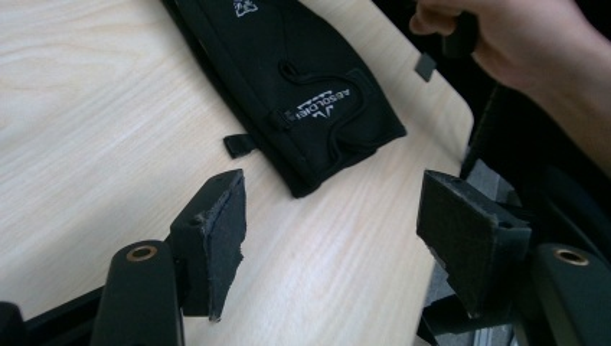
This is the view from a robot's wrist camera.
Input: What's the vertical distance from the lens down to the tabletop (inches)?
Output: 6.1
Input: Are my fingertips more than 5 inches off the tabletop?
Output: nope
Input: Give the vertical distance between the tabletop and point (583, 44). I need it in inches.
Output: 4.9
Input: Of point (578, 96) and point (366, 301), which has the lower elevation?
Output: point (366, 301)
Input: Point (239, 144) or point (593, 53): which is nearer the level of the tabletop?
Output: point (239, 144)
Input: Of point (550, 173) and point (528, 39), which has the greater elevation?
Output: point (528, 39)
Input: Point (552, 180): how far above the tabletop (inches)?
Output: 1.6
